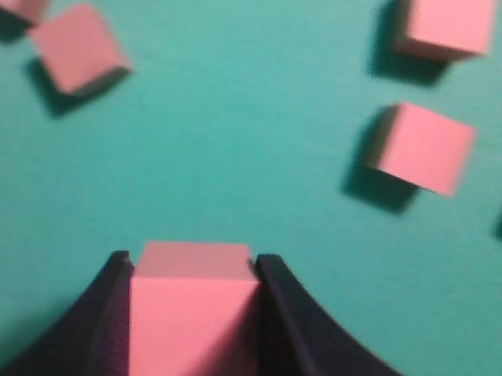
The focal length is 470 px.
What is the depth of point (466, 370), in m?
0.234
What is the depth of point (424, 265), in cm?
23.4
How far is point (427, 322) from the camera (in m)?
0.235
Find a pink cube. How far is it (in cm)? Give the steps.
Location: (193, 290)
Endpoints: (131, 318), (258, 320)
Span in the image = sqrt((258 - 131)^2 + (320 - 318)^2) = 127 px
True span ≈ 2.8 cm
Depth = focal length * true span / span in the image = 470 * 2.8 / 127 = 10.4 cm
